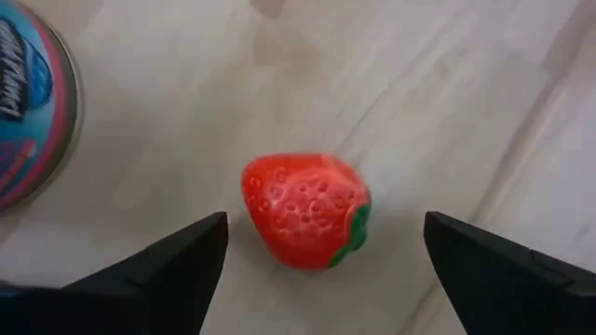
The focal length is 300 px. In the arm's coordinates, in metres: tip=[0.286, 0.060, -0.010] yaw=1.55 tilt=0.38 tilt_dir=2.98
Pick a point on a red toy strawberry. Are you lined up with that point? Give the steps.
Red toy strawberry: pixel (305, 213)
Where the gripper would land: (328, 222)
Offset right in the picture ≈ -0.009 m
Offset up in the picture ≈ 0.006 m
Picture right, in the arm's axes = (cos(yaw), sin(yaw)) = (cos(1.55), sin(1.55)) = (0.021, 1.000)
Picture up, in the arm's axes = (-sin(yaw), cos(yaw)) = (-1.000, 0.021)
Move = offset right × picture right + offset up × picture up = -0.009 × (0.021, 1.000) + 0.006 × (-1.000, 0.021) = (-0.006, -0.009) m
New position = tip + move = (0.286, 0.060) + (-0.006, -0.009) = (0.280, 0.051) m
Length of the move = √((-0.006)² + (-0.009)²) = 0.011 m
Lined up (within 0.02 m)? 0.011 < 0.02, so yes
